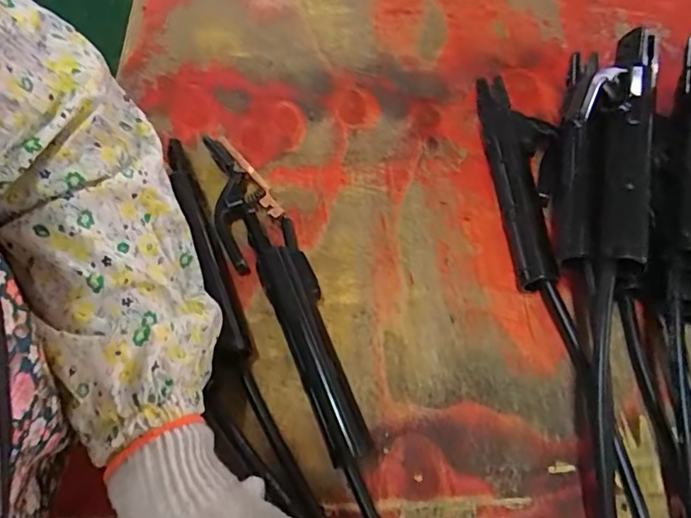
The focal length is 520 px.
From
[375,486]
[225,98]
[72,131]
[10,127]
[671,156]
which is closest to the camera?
[10,127]

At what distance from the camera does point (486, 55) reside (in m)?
0.50

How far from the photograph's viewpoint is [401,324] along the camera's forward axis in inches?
15.11

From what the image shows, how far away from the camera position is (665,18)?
537 mm

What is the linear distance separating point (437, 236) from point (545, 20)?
0.889 ft

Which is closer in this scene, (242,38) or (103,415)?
(103,415)

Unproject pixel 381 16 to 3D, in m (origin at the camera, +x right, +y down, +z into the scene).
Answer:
(0.035, -0.240, 0.516)

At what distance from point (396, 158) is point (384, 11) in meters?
0.17

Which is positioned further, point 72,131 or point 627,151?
point 627,151

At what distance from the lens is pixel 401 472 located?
1.113ft

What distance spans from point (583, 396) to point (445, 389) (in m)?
0.09

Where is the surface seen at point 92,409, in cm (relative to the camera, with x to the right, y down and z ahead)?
(-12.4, 7.4, 25.5)

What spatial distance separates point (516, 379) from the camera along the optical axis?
0.36 meters

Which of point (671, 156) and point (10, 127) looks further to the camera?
point (671, 156)

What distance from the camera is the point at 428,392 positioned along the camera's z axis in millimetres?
362

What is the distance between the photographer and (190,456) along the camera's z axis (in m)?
0.25

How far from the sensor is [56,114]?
267 mm

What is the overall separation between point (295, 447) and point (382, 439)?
5.8cm

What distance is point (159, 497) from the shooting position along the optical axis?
0.766 feet

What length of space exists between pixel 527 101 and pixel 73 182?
1.272 ft

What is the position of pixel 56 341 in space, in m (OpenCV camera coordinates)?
(-0.139, 0.040, 0.251)

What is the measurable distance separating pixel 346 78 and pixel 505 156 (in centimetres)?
16.4

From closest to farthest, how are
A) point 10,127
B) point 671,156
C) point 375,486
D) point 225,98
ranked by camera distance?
point 10,127, point 375,486, point 671,156, point 225,98
